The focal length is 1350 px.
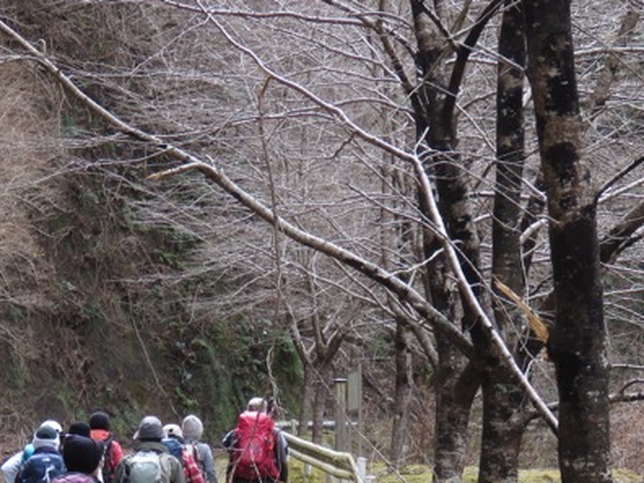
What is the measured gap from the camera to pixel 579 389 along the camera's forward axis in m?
6.93

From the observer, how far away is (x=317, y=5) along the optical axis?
1324cm

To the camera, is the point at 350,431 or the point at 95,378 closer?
the point at 350,431

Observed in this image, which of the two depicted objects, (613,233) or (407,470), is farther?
(407,470)

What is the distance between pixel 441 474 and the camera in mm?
11566

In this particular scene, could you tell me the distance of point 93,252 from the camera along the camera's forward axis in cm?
3658

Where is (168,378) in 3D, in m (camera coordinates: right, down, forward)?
(-4.36, 3.88, 37.96)

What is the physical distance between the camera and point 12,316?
111 feet

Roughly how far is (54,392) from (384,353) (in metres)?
9.22

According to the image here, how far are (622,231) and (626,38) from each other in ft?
8.17

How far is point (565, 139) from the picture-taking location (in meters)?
6.97

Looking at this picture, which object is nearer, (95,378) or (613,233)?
(613,233)

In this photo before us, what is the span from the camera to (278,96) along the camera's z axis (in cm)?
1364

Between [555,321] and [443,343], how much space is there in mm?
5326

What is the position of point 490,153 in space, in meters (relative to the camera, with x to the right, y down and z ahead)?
(1.43, -0.74, 11.68)

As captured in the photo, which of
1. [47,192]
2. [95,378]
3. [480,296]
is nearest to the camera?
[480,296]

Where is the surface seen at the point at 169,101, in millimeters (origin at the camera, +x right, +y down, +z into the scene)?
(-1645, -1510, 14603)

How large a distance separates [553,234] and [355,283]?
9.83 m

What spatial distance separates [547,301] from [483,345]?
1.88ft

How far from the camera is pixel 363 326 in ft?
98.0

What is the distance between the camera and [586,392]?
6.92 metres

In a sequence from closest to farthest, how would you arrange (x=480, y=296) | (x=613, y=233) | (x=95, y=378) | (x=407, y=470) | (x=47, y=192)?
(x=613, y=233)
(x=480, y=296)
(x=407, y=470)
(x=47, y=192)
(x=95, y=378)

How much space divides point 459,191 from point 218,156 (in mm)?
10198
